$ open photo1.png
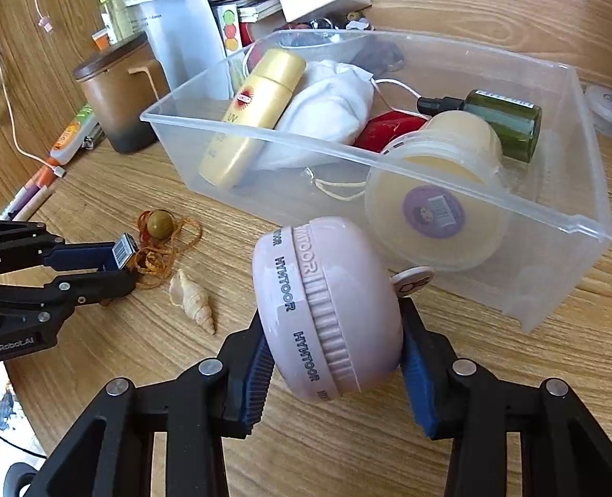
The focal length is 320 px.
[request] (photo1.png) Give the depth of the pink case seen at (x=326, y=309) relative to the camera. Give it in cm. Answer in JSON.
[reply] {"estimate_cm": 8.3}
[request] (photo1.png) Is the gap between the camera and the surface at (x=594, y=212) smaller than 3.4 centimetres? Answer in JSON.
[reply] {"estimate": false}
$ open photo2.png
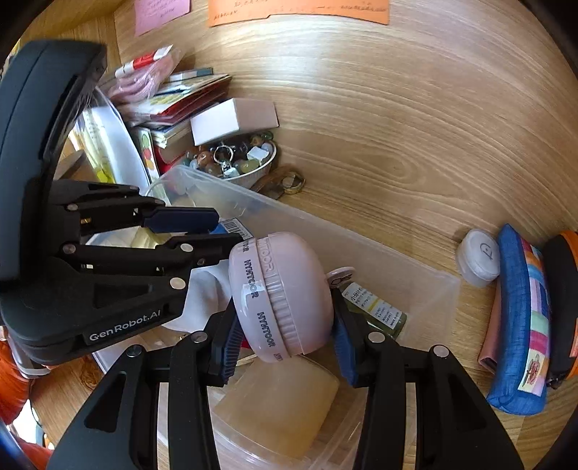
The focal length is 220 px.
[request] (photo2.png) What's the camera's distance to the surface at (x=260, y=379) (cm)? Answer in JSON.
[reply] {"estimate_cm": 10.0}
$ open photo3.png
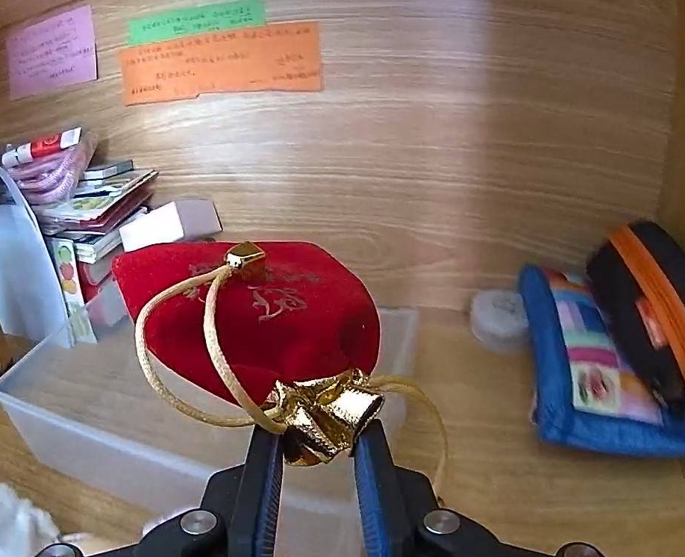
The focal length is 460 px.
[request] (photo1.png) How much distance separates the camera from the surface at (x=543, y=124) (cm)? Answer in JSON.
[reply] {"estimate_cm": 17.5}
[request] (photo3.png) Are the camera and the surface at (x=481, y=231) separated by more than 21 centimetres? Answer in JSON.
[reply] {"estimate": true}
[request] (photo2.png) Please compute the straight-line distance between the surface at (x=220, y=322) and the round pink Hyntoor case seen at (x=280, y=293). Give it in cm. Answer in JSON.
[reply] {"estimate_cm": 3.0}
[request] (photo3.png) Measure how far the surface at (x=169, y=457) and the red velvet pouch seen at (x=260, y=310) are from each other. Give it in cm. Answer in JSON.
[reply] {"estimate_cm": 12.0}
